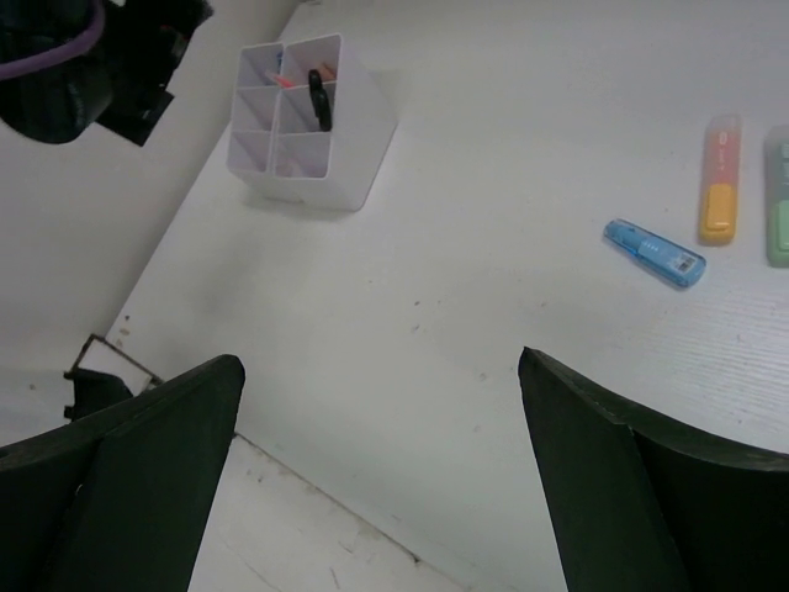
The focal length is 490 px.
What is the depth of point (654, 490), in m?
0.071
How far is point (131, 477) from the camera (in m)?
0.088
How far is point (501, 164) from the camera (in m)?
0.518
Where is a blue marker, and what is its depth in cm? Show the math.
Position in the image: (652, 254)
Edges: (604, 229), (700, 277)
Size in the image = √((700 - 604)² + (277 - 229)²) = 107 px
Physical size ≈ 8.6 cm
Depth = focal length × physical size / size in the image = 490 × 8.6 / 107 = 39.4 cm
